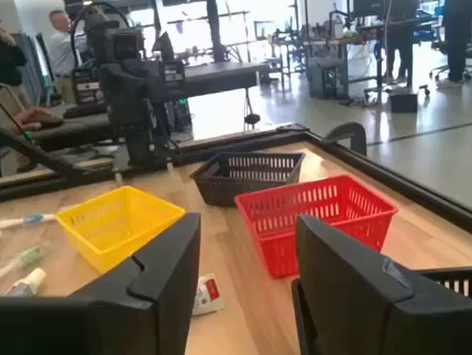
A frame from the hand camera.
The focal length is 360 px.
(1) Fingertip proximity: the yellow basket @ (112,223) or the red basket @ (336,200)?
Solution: The red basket
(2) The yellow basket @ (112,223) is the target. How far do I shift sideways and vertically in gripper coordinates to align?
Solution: Left by 16.7 cm; down by 20.2 cm
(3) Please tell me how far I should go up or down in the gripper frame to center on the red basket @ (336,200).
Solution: Down by 14.8 cm
